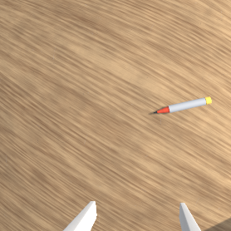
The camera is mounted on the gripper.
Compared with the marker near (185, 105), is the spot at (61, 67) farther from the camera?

yep

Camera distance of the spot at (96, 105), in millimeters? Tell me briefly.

From the viewpoint of this photo, the spot at (96, 105) is 416mm away.

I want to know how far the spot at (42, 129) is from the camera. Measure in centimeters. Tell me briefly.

The depth of the spot at (42, 129) is 43.6cm.

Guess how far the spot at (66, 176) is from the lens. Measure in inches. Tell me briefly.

The camera sees the spot at (66, 176) at a depth of 16.7in.

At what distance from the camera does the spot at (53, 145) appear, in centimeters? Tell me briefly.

The distance between the lens and the spot at (53, 145) is 43.1cm.

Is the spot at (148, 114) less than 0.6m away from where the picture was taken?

yep

